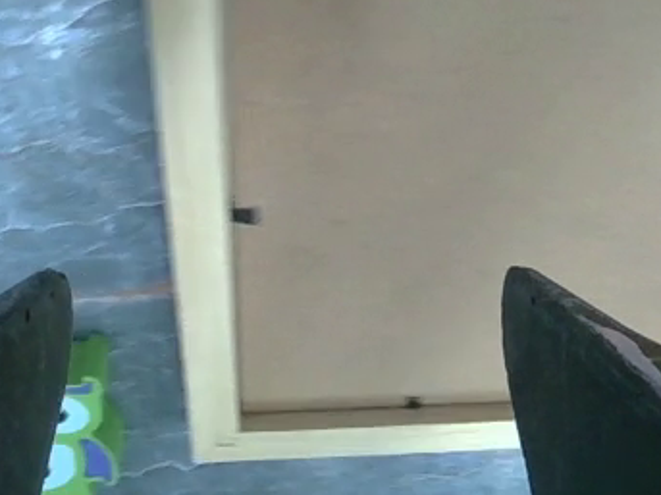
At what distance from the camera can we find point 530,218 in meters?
0.244

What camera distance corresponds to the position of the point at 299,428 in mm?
279

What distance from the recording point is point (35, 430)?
12.6 centimetres

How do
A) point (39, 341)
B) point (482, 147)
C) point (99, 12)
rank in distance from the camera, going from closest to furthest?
point (39, 341) < point (99, 12) < point (482, 147)

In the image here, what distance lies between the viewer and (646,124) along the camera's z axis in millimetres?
227

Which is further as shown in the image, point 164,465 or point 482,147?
point 164,465

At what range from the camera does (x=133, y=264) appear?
24.1 cm

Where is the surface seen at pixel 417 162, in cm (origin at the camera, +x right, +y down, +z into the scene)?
(2.3, -2.3, 22.7)

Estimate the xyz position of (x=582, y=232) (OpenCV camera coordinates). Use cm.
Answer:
(7.4, -0.5, 24.9)

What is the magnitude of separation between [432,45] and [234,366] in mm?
116

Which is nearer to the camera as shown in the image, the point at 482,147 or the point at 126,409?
the point at 482,147

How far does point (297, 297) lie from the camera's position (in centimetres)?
25.4

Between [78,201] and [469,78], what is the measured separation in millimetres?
109

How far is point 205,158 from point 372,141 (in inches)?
1.77

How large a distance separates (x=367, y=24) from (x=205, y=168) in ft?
0.180

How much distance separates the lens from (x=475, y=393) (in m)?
0.292

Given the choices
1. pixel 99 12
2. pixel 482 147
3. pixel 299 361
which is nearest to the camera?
pixel 99 12

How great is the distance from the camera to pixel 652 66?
21.5cm

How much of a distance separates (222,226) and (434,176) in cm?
6.0

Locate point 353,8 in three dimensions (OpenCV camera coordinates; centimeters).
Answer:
(0.5, -5.7, 19.6)

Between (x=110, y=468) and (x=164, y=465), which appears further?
(x=164, y=465)

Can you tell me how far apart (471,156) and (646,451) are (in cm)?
14.4

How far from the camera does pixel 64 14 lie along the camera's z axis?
0.189 m
